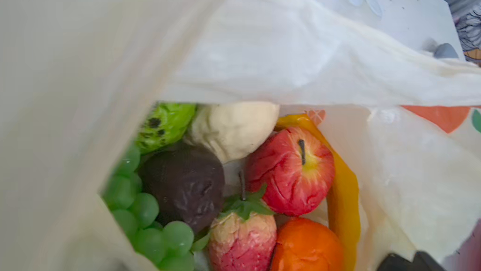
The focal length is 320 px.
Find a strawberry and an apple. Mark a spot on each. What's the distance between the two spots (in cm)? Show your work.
Strawberry: at (242, 231), depth ≈ 22.1 cm
Apple: at (292, 165), depth ≈ 24.6 cm
Offset across the image ≈ 5.2 cm
Depth offset = 24.6 - 22.1 = 2.5 cm
Straight-line distance = √(offset across the image² + depth offset²) = √(5.2² + 2.5²) = 5.8 cm
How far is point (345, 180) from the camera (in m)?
0.26
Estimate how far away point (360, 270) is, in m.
0.20
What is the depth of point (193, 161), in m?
0.21
